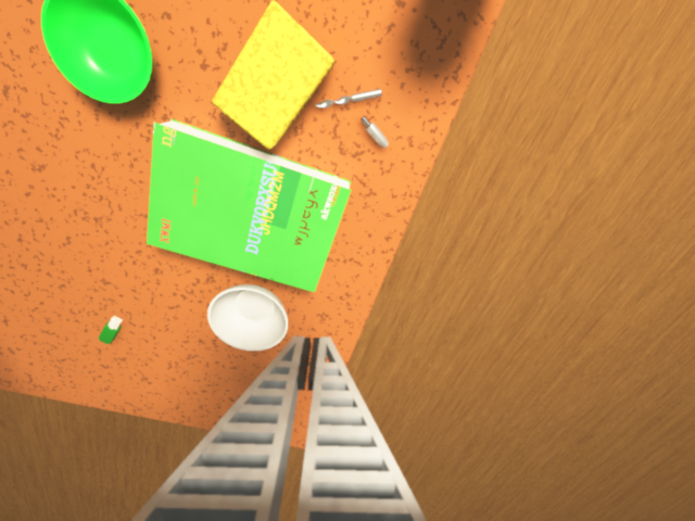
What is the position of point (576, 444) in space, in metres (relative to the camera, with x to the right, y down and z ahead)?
(1.251, 1.007, 1.796)

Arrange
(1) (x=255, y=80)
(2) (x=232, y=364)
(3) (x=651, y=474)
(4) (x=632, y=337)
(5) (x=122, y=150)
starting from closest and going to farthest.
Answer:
(1) (x=255, y=80)
(5) (x=122, y=150)
(2) (x=232, y=364)
(4) (x=632, y=337)
(3) (x=651, y=474)

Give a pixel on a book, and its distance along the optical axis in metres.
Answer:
(241, 205), 0.337 metres

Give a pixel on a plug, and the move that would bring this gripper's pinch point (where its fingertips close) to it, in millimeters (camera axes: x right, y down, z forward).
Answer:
[375,132], offset (39, -154, 212)

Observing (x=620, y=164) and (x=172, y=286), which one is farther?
(x=620, y=164)

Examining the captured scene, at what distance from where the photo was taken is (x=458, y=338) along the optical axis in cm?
144.3

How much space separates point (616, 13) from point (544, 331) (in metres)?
1.120

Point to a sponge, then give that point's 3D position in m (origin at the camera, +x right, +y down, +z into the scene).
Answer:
[273, 77], at (-0.063, -0.156, 0.280)

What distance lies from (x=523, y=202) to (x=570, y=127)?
0.847ft

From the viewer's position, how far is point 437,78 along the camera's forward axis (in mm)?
310

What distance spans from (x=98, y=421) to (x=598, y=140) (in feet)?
8.377

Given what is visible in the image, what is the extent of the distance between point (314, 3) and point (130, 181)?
0.261 meters

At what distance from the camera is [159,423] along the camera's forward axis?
174.4 centimetres

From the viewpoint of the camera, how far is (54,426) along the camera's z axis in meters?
1.760

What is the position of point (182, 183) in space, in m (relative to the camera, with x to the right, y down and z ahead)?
(-0.164, -0.076, 0.327)

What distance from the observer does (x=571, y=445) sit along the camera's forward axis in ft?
5.907

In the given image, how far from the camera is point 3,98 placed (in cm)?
32.2

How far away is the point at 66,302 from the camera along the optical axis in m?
0.439

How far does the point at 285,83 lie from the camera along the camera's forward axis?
0.282 meters

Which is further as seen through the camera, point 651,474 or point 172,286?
point 651,474

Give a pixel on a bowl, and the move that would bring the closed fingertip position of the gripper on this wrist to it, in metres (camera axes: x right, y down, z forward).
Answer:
[248,317], offset (-0.122, 0.049, 0.331)
